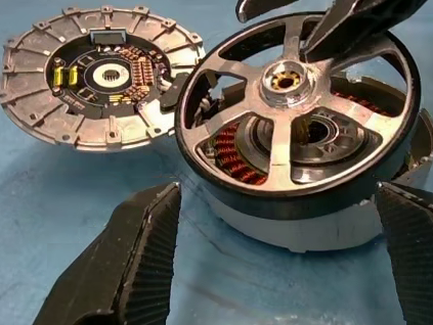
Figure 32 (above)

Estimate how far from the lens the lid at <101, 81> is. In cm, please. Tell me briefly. Approximately 18.9 centimetres.
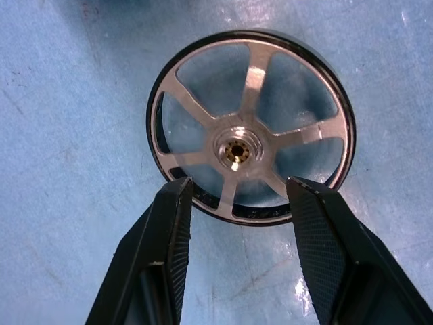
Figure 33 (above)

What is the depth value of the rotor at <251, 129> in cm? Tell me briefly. It's roughly 11.5 centimetres from the lens.
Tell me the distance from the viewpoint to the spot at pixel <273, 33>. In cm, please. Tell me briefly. 11.6 centimetres from the camera.
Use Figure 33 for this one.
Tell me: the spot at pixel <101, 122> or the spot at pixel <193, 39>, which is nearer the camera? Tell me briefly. The spot at pixel <193, 39> is nearer.
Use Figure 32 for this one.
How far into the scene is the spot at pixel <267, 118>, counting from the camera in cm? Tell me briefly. 13.7 centimetres.
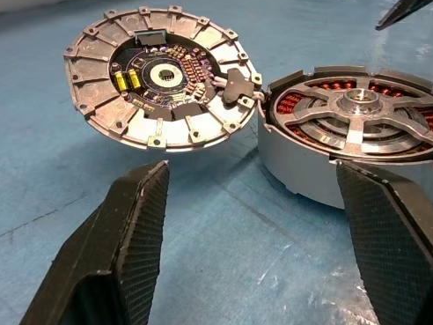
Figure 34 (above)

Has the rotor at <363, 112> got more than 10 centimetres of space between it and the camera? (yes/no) yes
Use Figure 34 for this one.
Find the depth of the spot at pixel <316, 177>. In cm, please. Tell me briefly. Looks like 14.3 centimetres.
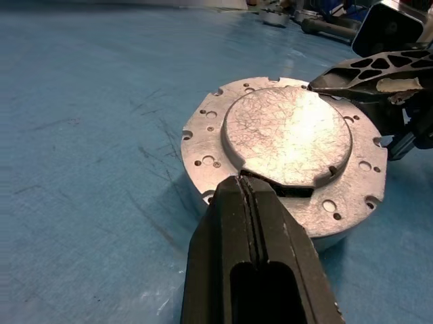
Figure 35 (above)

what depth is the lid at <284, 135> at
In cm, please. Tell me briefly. Somewhere near 11.8 centimetres.
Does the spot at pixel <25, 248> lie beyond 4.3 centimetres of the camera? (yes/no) yes
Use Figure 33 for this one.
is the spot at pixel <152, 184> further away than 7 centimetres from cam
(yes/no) yes
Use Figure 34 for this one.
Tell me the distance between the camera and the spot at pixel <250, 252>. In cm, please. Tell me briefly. Close to 13.3 centimetres.
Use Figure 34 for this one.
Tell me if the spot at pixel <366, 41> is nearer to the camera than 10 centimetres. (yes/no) no
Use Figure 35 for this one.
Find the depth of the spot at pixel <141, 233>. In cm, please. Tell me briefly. Depth: 11.7 centimetres.
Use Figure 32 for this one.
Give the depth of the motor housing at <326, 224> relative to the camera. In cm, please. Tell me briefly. It's about 12.8 centimetres away.
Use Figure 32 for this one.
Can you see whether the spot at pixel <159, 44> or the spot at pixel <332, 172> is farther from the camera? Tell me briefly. Looks like the spot at pixel <159, 44>.
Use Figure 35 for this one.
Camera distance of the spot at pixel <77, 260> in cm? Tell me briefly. Close to 10.2 centimetres.
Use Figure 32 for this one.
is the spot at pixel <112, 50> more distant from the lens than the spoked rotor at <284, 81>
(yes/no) yes
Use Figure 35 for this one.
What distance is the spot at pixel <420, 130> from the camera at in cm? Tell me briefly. Estimated at 15.5 centimetres.
